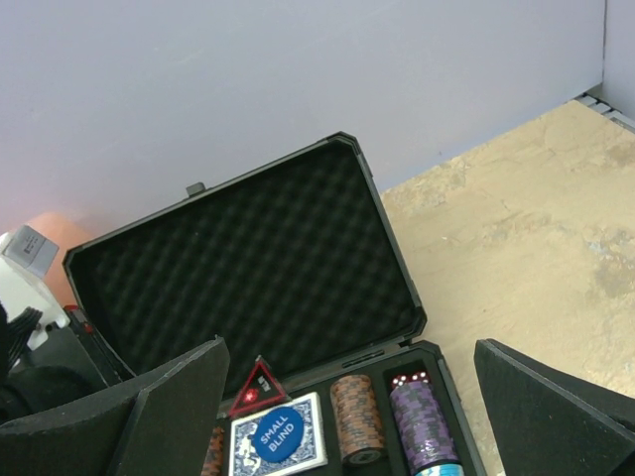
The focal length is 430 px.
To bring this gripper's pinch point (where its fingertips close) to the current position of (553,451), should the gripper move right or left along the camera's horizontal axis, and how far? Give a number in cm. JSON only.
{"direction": "right", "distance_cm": 3.8}

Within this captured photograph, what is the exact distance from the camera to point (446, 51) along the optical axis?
55.4 centimetres

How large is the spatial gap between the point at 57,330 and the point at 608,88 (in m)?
0.738

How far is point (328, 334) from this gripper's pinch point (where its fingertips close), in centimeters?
29.9

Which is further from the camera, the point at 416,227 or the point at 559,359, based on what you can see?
the point at 416,227

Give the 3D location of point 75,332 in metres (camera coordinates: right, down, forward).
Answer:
(-0.130, 0.051, 0.244)

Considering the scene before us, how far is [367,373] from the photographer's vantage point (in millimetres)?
400

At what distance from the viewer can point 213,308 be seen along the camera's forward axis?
46.4cm

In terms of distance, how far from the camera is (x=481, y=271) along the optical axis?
48.4cm

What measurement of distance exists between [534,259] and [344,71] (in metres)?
0.326

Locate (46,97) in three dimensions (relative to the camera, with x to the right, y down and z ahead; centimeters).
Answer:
(-29.9, -15.6, 50.5)

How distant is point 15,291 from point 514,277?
1.443 ft

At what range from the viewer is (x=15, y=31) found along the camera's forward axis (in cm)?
46.6

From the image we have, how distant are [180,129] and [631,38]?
0.595 m

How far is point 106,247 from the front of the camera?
18.81 inches

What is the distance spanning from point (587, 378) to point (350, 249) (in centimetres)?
24.8

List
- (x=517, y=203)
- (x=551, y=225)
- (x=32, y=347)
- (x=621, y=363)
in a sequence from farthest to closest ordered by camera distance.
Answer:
(x=517, y=203), (x=551, y=225), (x=621, y=363), (x=32, y=347)

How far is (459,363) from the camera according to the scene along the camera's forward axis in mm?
423

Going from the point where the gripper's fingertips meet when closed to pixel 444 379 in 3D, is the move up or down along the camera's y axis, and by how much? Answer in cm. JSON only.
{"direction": "down", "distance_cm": 8.6}

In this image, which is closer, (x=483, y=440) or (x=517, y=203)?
(x=483, y=440)

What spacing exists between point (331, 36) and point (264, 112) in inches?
4.94

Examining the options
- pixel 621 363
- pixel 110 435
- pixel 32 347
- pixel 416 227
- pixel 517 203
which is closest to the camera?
pixel 110 435

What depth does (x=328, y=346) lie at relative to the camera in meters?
0.437

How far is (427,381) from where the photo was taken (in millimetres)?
376

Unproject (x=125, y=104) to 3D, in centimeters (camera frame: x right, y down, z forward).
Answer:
(-22.3, -15.6, 52.5)

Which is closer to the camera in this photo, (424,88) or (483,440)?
(483,440)

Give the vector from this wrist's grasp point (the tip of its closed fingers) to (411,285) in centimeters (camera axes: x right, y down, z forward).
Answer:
(7.9, 0.7, 26.0)
